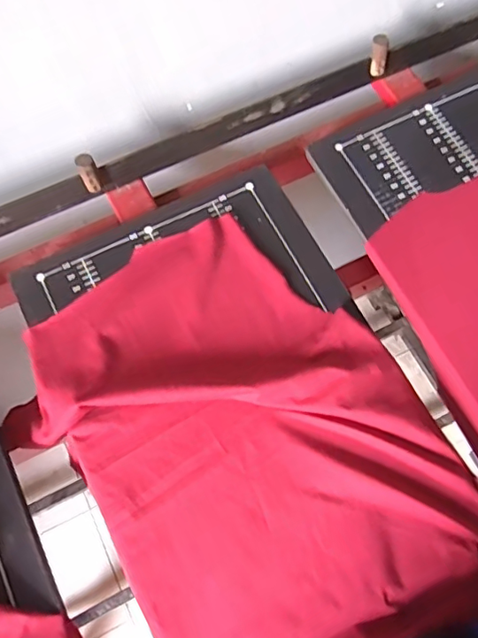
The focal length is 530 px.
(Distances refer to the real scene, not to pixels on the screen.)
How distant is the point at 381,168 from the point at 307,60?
0.262 metres

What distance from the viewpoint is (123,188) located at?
0.860 meters

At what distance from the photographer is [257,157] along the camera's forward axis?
2.992ft

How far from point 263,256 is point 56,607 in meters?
0.504

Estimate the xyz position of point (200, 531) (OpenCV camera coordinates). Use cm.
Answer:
(-4.5, 24.9, 60.9)

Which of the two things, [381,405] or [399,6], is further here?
[399,6]

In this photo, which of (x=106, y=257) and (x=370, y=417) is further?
(x=106, y=257)

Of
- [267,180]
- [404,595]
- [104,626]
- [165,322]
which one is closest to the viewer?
[404,595]

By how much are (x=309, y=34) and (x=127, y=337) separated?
58.9 centimetres

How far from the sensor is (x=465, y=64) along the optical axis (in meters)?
1.031

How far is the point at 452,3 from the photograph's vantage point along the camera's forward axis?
0.985 metres

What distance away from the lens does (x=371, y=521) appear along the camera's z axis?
0.591 meters

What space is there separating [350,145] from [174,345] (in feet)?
1.372

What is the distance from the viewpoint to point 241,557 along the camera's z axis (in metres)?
0.592

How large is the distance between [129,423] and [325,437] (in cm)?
24.4

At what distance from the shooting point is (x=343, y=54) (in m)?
0.958

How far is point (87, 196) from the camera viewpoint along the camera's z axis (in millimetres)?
827

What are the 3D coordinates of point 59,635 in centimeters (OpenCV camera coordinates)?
(-19.5, 34.6, 57.2)

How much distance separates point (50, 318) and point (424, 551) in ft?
1.861

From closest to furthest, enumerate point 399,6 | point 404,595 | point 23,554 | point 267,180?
point 404,595, point 23,554, point 267,180, point 399,6

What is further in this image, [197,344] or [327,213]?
[327,213]

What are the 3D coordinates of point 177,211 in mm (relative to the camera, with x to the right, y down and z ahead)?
(-87, -155, 820)

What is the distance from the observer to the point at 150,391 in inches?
26.70
